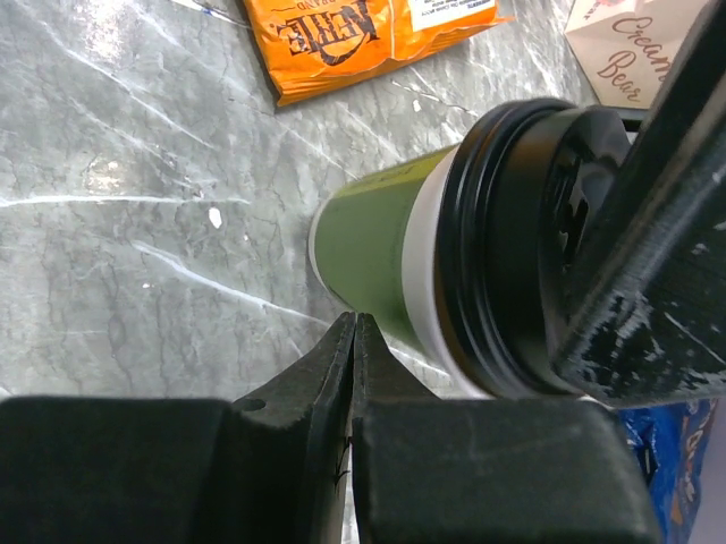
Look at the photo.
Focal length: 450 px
The z-distance from the camera to pixel (211, 329) is 18.1 centimetres.
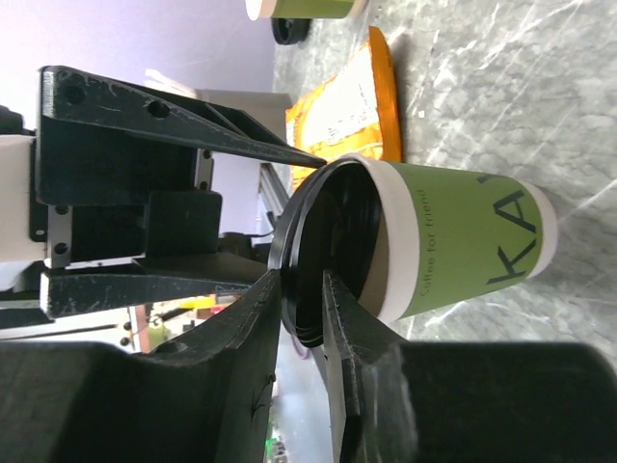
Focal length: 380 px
The z-distance from the camera to pixel (394, 67) is 33.8 centimetres.
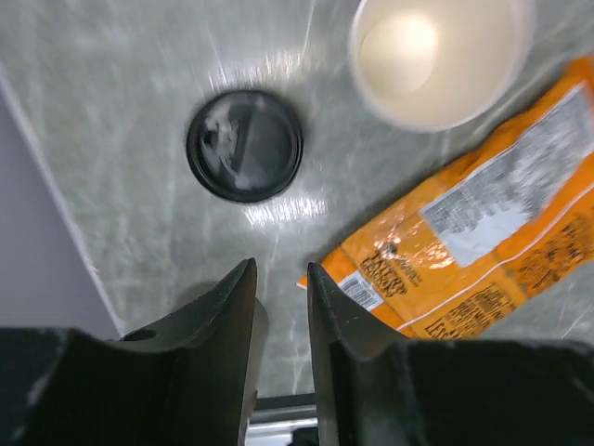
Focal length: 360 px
The z-distance from the camera to pixel (233, 406) is 9.8 centimetres.
